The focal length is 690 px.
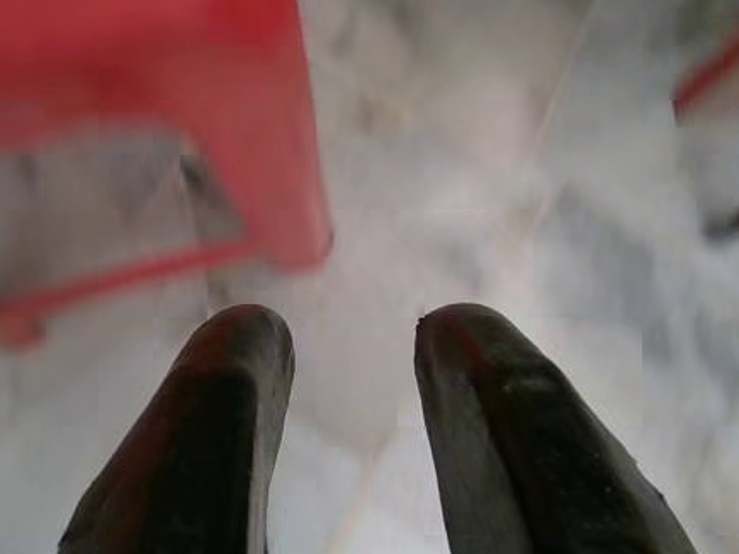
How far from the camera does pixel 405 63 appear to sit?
0.697 meters

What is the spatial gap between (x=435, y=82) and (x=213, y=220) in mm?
263

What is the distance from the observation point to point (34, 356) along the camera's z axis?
0.625 metres

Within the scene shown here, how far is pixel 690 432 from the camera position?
705 mm

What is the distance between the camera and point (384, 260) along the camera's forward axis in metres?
0.677

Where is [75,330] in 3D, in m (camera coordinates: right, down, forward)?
(-0.281, 0.051, 0.632)

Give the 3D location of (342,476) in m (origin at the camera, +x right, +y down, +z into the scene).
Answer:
(-0.028, 0.192, 0.653)

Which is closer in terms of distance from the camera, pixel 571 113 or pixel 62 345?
pixel 62 345

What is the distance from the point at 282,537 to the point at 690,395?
1.402 feet

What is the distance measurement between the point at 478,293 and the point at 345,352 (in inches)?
5.66

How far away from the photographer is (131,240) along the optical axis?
64.7cm

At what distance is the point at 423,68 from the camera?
0.699 metres

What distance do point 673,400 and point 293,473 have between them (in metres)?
0.385

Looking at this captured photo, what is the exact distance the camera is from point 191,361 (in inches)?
3.54

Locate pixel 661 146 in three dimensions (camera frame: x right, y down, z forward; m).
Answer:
(0.297, -0.133, 0.725)

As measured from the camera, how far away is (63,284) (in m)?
0.634

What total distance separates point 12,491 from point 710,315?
705 millimetres

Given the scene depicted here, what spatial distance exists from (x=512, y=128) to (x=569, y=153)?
0.064 metres

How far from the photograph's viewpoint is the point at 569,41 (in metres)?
0.722
